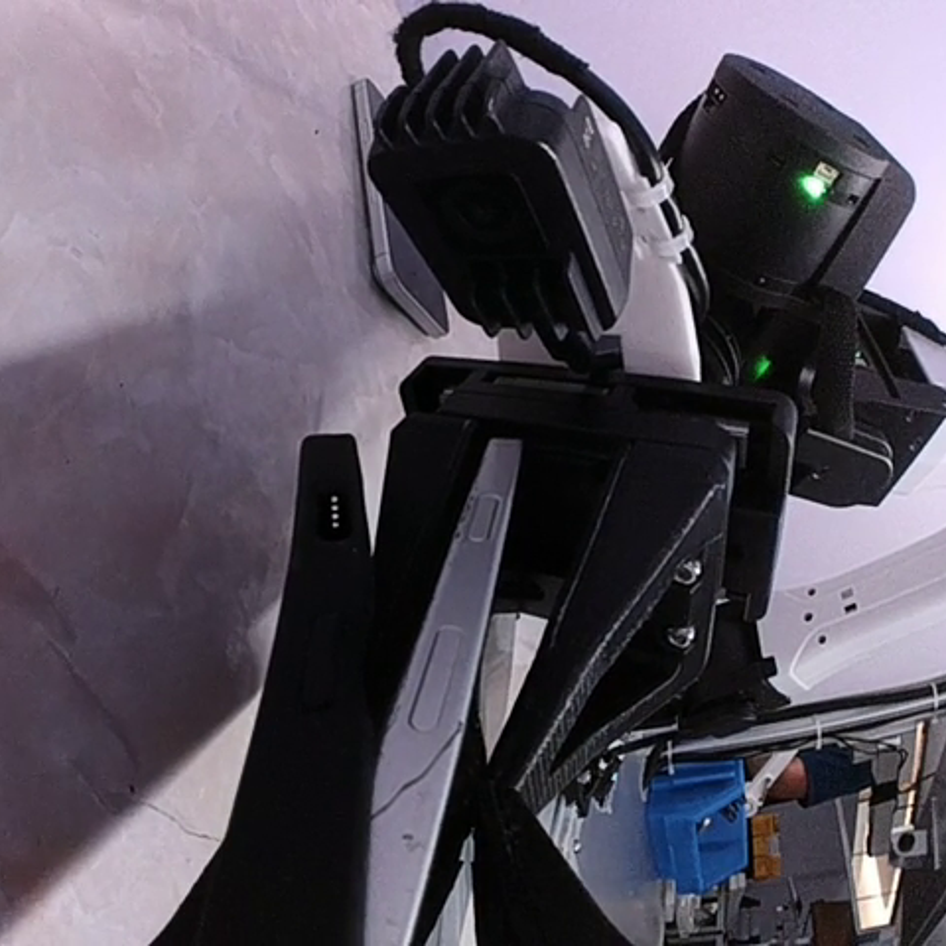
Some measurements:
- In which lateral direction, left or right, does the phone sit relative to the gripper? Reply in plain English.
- The phone is positioned to the gripper's right.
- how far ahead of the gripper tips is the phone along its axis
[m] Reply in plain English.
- The forward distance from the fingertips along the approach axis to the phone is 0.26 m.
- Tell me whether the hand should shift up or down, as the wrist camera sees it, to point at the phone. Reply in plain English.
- The gripper, to aim squarely at the phone, must move in the image up.
